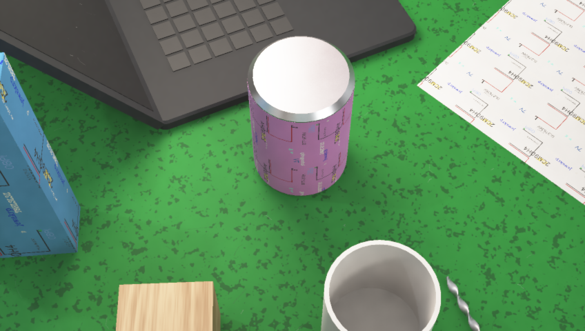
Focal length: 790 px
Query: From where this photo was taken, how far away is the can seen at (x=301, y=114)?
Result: 52.4 centimeters
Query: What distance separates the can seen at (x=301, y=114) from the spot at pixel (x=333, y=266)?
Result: 10.3 centimeters
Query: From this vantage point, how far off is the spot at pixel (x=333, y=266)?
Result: 50.3 centimeters
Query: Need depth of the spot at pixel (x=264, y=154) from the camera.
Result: 58.2 centimeters
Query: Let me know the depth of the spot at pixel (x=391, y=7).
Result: 70.2 centimeters
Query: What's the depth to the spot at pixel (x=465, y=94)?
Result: 66.7 centimeters
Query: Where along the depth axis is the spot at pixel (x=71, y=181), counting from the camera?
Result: 62.5 centimeters
